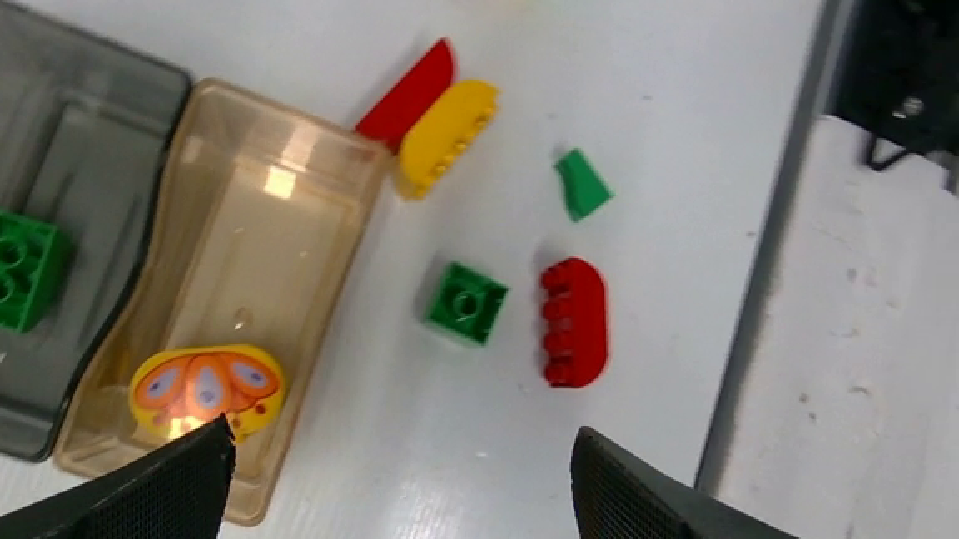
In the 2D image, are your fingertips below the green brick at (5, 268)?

Yes

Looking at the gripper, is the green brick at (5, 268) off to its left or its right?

Left

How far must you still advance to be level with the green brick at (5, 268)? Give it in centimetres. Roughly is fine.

12 cm

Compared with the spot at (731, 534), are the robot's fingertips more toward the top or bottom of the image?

Top

